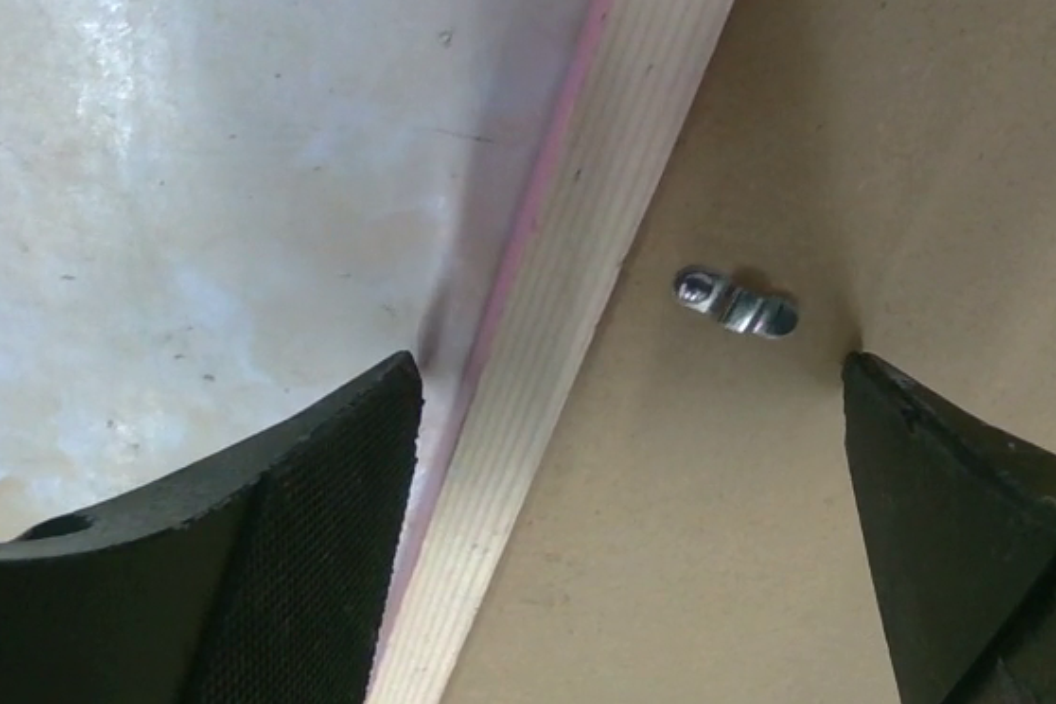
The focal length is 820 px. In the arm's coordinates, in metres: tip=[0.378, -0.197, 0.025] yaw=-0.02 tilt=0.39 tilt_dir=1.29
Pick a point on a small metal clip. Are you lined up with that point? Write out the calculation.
Small metal clip: pixel (756, 315)
Where the gripper would land: (630, 363)
Error right in the image ≈ 0.023 m
Error up in the image ≈ 0.010 m
Image right, in the arm's axes = (cos(yaw), sin(yaw)) = (cos(-0.02), sin(-0.02)) = (1.000, -0.020)
Image up, in the arm's axes = (-sin(yaw), cos(yaw)) = (0.020, 1.000)
Move = error right × image right + error up × image up = 0.023 × (1.000, -0.020) + 0.010 × (0.020, 1.000) = (0.023, 0.010) m
New position = tip + move = (0.378, -0.197) + (0.023, 0.010) = (0.401, -0.187) m
Distance to move = √(0.023² + 0.010²) = 0.025 m
Lined up (within 0.02 m)? 0.025 ≥ 0.02, so no
